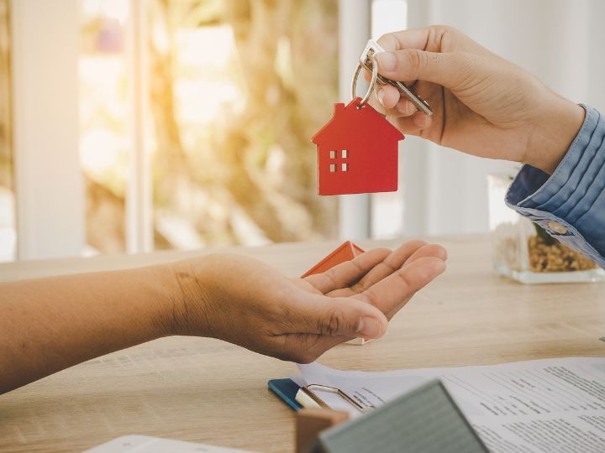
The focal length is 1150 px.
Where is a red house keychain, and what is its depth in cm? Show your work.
Position in the image: (360, 141)
Edges: (347, 193), (381, 49)
Size in the image = √((381 - 347)² + (193 - 49)²) = 148 px
Physical size ≈ 9.2 cm
Depth = focal length · physical size / size in the image = 1150 · 9.2 / 148 = 71.5 cm
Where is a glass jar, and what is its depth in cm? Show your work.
Position in the image: (531, 245)
Edges: (488, 208), (599, 281)
Size in the image = √((599 - 488)² + (281 - 208)²) = 133 px
Physical size ≈ 10.4 cm
Depth = focal length · physical size / size in the image = 1150 · 10.4 / 133 = 89.9 cm
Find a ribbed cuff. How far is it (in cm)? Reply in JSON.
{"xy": [586, 179], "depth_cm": 75.2}
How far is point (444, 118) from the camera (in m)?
0.809
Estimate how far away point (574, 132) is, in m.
0.767
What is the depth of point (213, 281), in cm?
63.5
